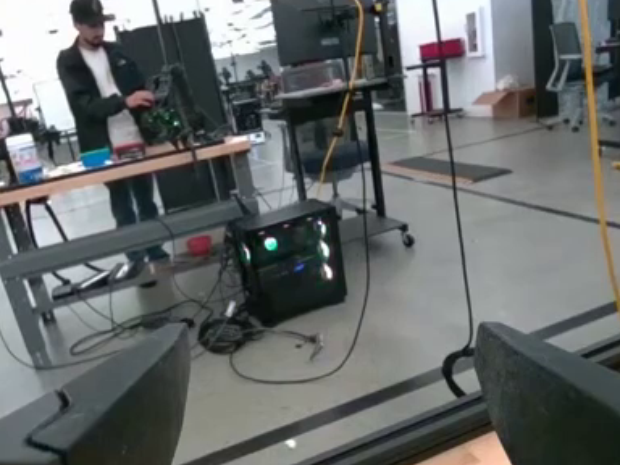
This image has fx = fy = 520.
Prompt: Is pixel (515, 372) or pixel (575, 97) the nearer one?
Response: I'd say pixel (515, 372).

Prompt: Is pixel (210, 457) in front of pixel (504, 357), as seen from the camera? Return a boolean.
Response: False

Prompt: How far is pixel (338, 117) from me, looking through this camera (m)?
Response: Somewhere near 2.54 m.

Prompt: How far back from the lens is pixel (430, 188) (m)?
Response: Around 3.49 m.

